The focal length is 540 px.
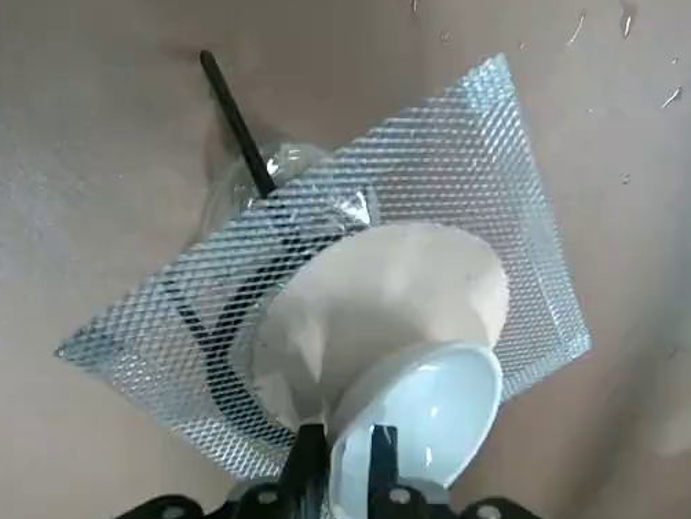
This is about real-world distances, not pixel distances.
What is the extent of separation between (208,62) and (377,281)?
0.131m

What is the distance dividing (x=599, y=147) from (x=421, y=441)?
24.6 centimetres

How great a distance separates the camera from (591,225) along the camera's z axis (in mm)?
359

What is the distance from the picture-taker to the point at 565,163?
0.323 m

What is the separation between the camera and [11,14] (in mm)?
199

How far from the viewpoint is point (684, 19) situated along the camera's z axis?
0.299 metres

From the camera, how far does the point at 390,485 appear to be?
113 mm

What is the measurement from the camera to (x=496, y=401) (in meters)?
0.161

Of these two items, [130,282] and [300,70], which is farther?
[130,282]

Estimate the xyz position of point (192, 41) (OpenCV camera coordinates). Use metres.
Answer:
(-0.062, -0.088, 0.222)

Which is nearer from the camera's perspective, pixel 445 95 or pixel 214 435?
pixel 445 95

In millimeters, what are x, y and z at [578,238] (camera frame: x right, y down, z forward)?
(162, -14, 361)

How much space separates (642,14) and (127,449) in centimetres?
38.3

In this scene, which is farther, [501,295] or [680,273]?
[680,273]

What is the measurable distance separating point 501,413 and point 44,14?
1.308 feet

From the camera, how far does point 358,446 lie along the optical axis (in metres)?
0.147

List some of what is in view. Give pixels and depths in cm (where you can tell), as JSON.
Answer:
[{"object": "crucible", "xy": [432, 408], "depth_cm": 15.9}, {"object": "thin black wire stand", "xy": [234, 116]}, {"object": "square wire mesh", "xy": [494, 170]}]

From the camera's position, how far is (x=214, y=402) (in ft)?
0.506
